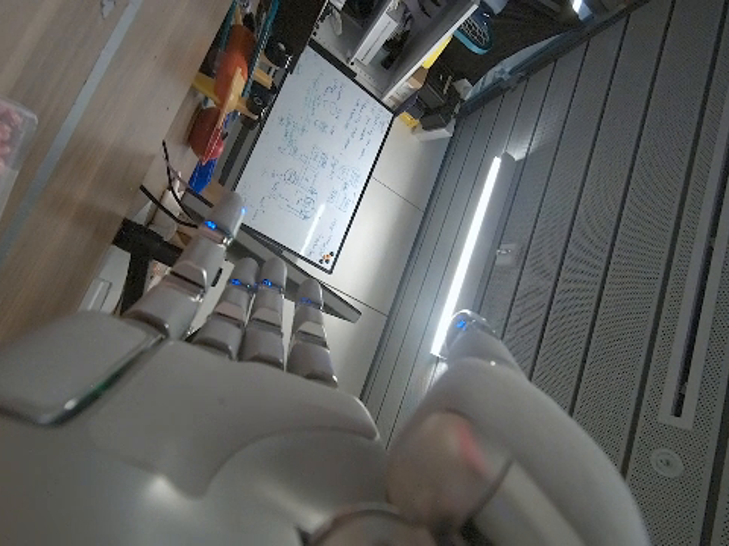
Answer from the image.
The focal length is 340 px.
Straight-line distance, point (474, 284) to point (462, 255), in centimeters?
It's about 16.3cm.
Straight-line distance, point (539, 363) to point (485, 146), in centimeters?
It's about 144.3cm.
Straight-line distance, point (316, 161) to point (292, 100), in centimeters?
It's about 34.6cm.
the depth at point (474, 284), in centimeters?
Looks like 194.2cm.
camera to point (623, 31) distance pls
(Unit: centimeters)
Roughly 184.5cm from the viewpoint.
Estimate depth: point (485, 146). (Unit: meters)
2.382m.
